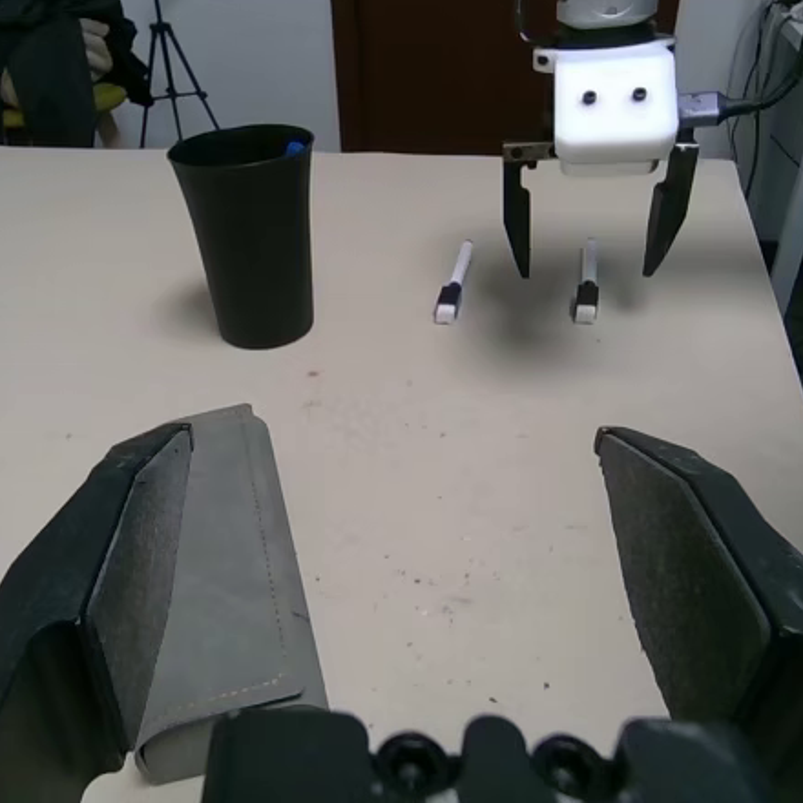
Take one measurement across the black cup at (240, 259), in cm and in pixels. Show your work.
True size ≈ 13.1 cm
Opposite edges: (240, 128), (240, 347)
Size in pixels = 347 − 128 = 219 px
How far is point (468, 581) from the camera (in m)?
0.270
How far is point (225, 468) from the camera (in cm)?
29.5
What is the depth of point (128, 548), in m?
0.088
